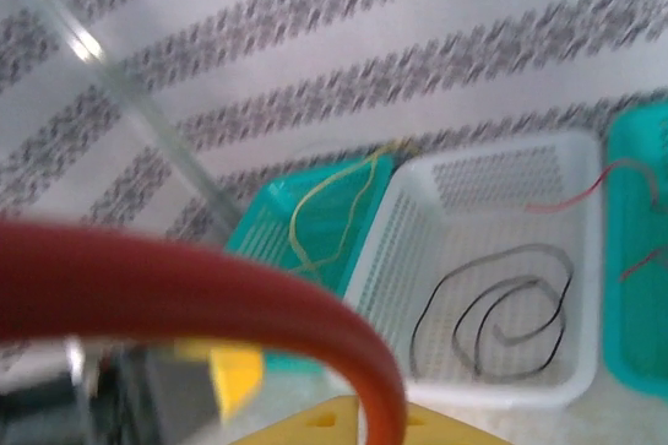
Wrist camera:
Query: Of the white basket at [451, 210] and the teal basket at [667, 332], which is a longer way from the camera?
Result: The white basket.
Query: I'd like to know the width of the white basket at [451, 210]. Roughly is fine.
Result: 267mm.
